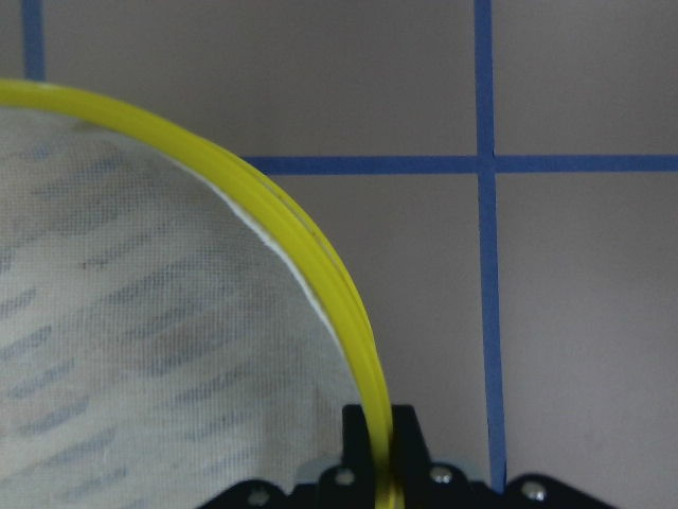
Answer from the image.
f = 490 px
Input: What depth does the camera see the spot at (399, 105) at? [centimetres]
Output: 26.6 centimetres.
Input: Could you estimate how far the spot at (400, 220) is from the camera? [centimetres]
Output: 26.7 centimetres.
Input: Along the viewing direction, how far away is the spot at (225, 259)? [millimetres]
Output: 170 millimetres.
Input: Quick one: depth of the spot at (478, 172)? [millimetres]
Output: 271 millimetres.
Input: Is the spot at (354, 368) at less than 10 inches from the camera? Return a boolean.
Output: True
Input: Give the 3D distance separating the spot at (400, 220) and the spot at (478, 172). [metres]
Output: 0.051 metres.
